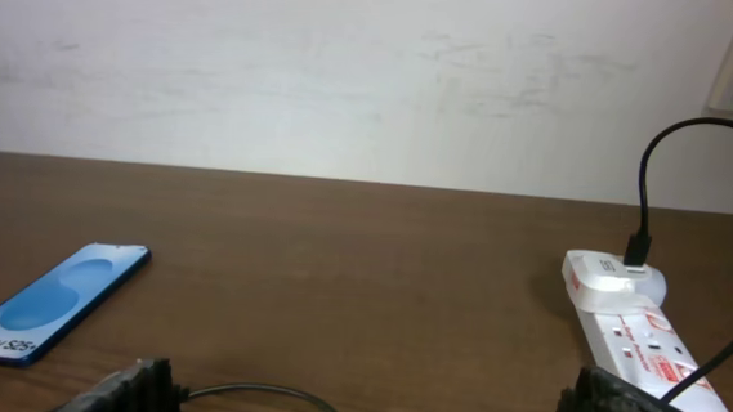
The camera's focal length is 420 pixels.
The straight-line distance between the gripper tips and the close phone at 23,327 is 370 mm.
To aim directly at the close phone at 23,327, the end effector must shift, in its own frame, down.
